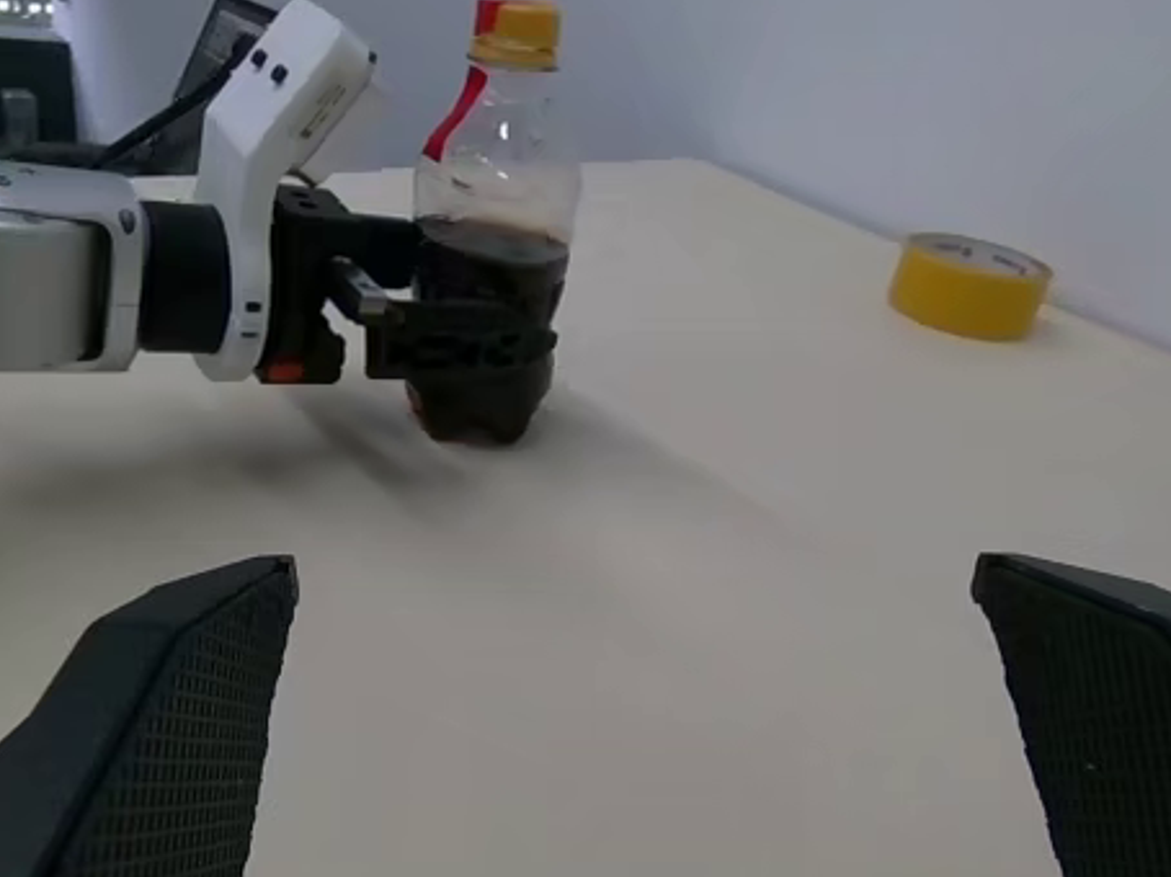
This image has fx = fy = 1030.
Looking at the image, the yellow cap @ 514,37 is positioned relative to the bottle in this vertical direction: up.
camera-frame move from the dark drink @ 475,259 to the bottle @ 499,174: 0.8cm to the right, 2.8cm up and 0.7cm back
